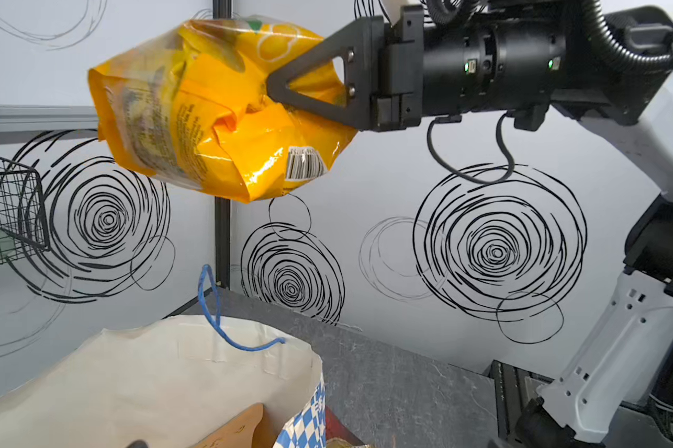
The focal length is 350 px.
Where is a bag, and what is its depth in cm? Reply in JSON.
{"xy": [195, 127], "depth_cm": 21.8}
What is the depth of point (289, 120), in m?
0.267
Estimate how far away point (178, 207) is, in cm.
81.5
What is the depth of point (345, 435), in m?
0.539
